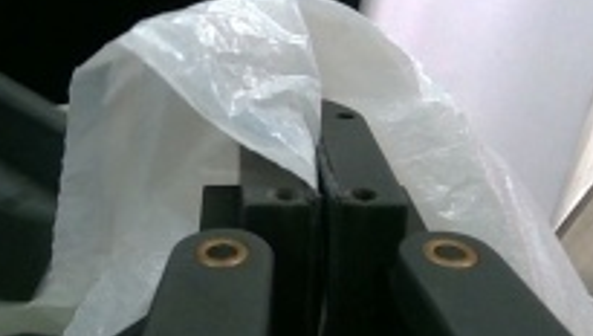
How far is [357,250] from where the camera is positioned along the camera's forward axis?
0.08 meters

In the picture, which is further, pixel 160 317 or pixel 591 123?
pixel 591 123

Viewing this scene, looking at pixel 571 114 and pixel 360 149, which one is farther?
pixel 571 114

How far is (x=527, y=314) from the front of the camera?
0.07 metres

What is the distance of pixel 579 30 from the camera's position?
1.70m

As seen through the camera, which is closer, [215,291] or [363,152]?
[215,291]

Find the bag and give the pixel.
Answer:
(238, 59)

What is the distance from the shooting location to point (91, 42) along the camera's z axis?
4.311 feet

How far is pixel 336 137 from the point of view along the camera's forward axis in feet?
0.34

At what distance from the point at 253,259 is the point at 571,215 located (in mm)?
2231

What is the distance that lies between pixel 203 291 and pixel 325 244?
2.3cm

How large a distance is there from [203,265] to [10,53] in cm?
125.0

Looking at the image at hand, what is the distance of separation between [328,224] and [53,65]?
51.23 inches

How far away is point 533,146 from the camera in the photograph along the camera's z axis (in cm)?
185.0

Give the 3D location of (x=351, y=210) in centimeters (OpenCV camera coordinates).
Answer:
(0.7, 0.5, 8.1)

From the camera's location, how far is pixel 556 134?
181.2 centimetres

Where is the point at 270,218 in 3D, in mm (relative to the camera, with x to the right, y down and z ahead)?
(-4, 6, 82)

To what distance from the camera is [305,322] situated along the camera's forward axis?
0.273 ft
